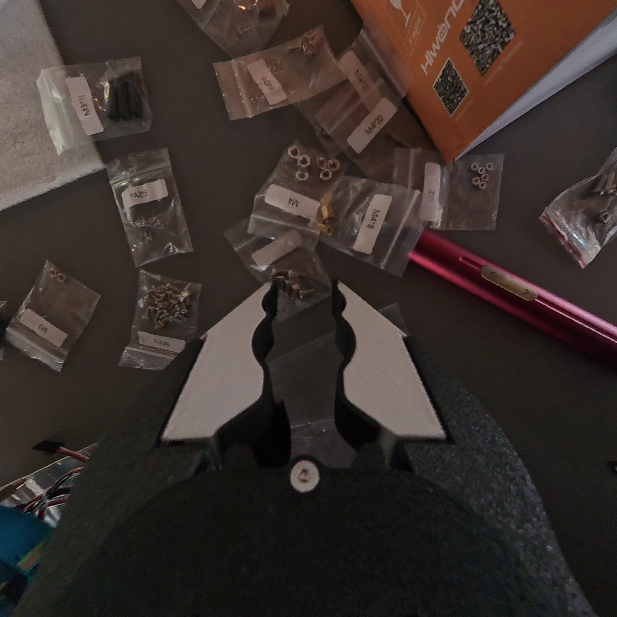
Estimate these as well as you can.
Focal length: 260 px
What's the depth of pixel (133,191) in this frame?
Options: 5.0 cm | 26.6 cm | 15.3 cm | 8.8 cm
15.3 cm
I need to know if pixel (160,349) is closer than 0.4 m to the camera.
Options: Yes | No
Yes
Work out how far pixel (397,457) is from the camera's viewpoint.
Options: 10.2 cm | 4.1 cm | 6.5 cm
6.5 cm
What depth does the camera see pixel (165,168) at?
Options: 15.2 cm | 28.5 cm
15.2 cm
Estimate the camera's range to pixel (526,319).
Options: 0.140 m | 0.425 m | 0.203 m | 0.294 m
0.140 m
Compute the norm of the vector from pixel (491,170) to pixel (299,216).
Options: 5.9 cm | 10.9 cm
10.9 cm
